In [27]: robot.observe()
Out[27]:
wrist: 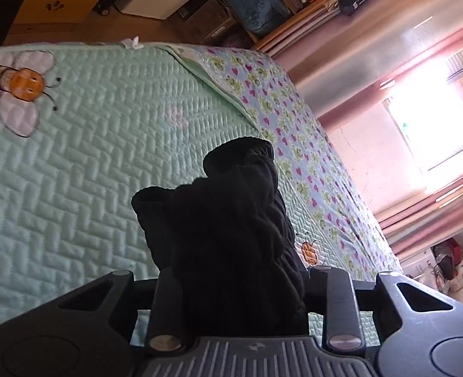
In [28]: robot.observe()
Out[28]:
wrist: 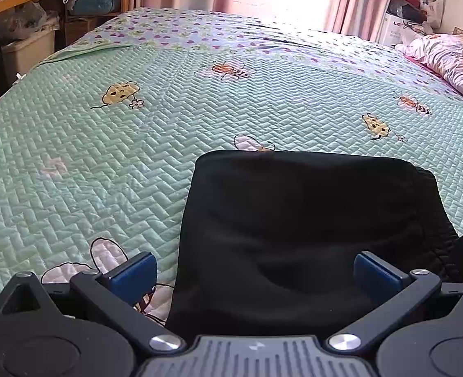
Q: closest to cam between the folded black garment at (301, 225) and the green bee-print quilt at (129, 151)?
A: From the camera's viewpoint, the closer of the folded black garment at (301, 225) and the green bee-print quilt at (129, 151) is the folded black garment.
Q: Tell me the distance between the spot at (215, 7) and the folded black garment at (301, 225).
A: The 3D distance between the spot at (215, 7) and the folded black garment at (301, 225) comes to 225 cm.
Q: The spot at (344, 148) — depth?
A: From the viewpoint of this photo, the spot at (344, 148) is 54 cm away.
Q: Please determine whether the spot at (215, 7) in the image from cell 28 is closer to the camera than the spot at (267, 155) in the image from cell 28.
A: No
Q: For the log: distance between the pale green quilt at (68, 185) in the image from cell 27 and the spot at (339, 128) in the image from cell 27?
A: The 3D distance between the pale green quilt at (68, 185) in the image from cell 27 and the spot at (339, 128) in the image from cell 27 comes to 215 cm.
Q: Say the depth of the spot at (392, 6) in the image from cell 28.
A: The spot at (392, 6) in the image from cell 28 lies at roughly 191 cm from the camera.
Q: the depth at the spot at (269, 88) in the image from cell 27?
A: The spot at (269, 88) in the image from cell 27 sits 103 cm from the camera.
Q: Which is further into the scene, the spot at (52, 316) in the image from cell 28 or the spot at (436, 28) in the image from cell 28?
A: Between the spot at (52, 316) in the image from cell 28 and the spot at (436, 28) in the image from cell 28, the object deeper in the scene is the spot at (436, 28) in the image from cell 28.
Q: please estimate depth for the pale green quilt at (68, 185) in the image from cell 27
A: The pale green quilt at (68, 185) in the image from cell 27 lies at roughly 29 cm from the camera.
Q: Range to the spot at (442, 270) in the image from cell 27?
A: The picture puts the spot at (442, 270) in the image from cell 27 at a depth of 197 cm.
